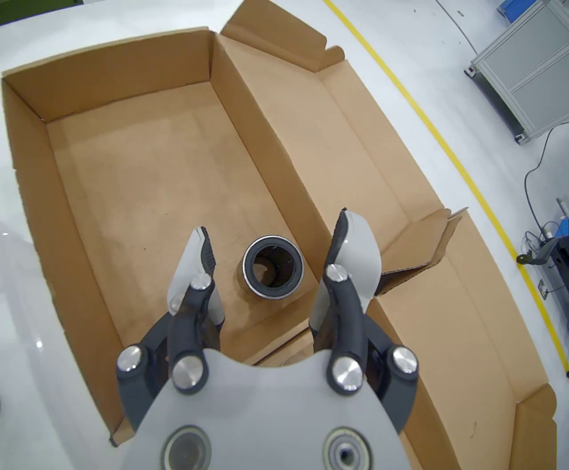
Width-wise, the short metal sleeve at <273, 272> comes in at 0.052 metres.
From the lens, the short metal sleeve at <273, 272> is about 0.230 metres away.
